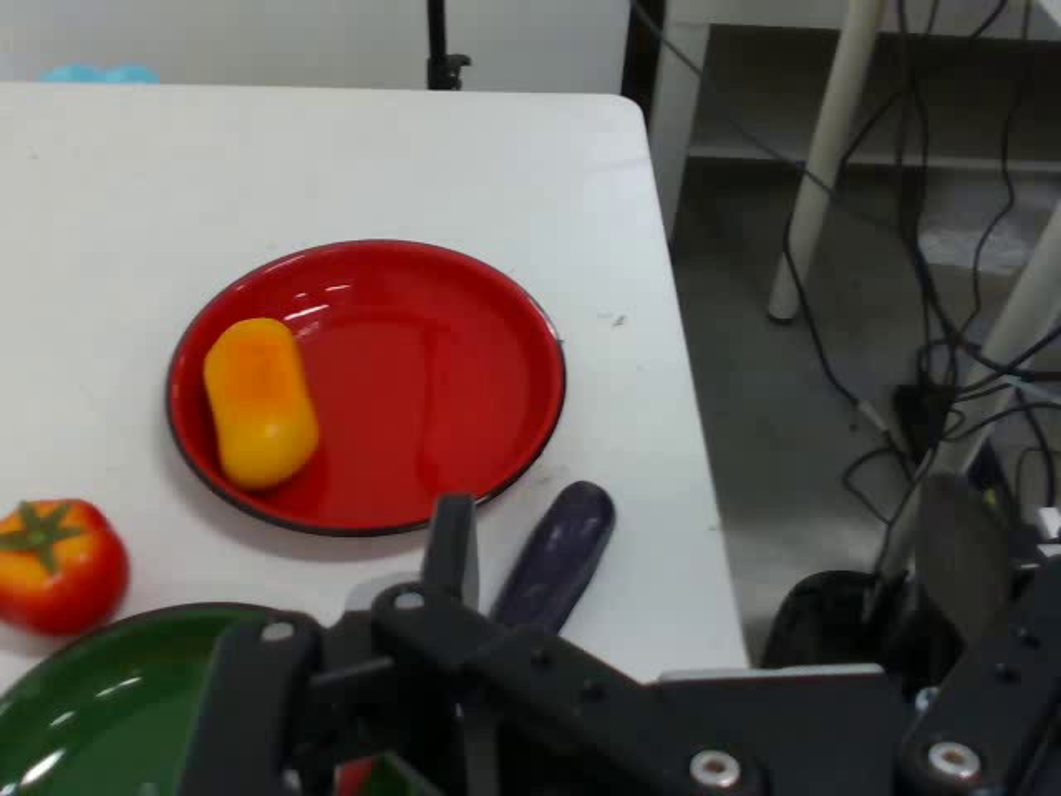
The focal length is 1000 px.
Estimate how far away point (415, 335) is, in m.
0.675
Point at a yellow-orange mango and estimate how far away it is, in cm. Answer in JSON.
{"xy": [261, 403], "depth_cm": 57.7}
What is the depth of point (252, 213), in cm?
75.7
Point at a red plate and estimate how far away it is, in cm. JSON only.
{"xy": [433, 382], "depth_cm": 64.9}
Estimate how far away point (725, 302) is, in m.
1.553
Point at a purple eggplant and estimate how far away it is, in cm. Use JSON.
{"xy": [557, 554], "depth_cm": 53.5}
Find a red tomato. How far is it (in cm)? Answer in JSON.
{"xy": [58, 564], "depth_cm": 49.4}
